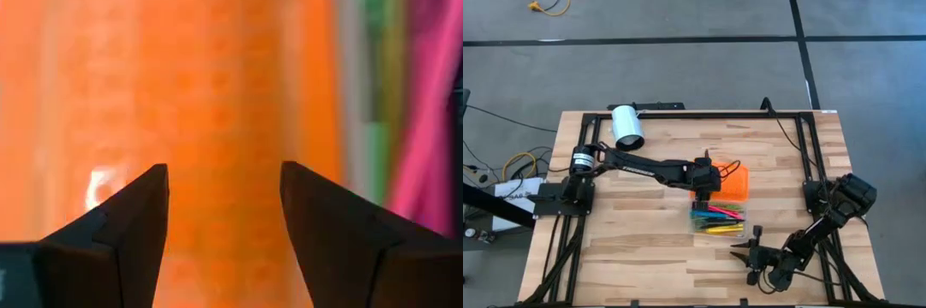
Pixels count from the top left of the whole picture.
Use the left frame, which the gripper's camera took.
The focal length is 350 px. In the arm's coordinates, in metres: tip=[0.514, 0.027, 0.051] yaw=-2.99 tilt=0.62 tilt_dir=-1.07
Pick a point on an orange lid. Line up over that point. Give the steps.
Orange lid: at (205, 138)
Where the gripper would land: (243, 184)
Error right in the picture ≈ -0.017 m
Error up in the picture ≈ 0.022 m
Picture right, in the arm's axes = (cos(yaw), sin(yaw)) = (cos(-2.99), sin(-2.99)) = (-0.989, -0.151)
Picture up, in the arm's axes = (-sin(yaw), cos(yaw)) = (0.151, -0.989)
Move = error right × picture right + error up × picture up = -0.017 × (-0.989, -0.151) + 0.022 × (0.151, -0.989) = (0.020, -0.019) m
Goal = tip + move = (0.514, 0.027) + (0.020, -0.019) = (0.534, 0.008) m
Length of the move = √(0.020² + (-0.019)²) = 0.028 m
Lined up before the move (within 0.02 m)? 0.028 ≥ 0.02, so no
